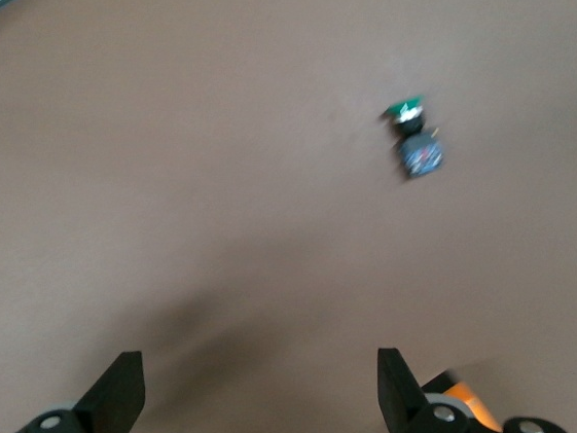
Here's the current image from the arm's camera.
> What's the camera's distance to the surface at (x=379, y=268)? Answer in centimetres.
I'd say 45.1 cm.
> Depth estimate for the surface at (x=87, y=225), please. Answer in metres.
I'd say 0.446 m.
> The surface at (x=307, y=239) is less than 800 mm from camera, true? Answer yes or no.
yes
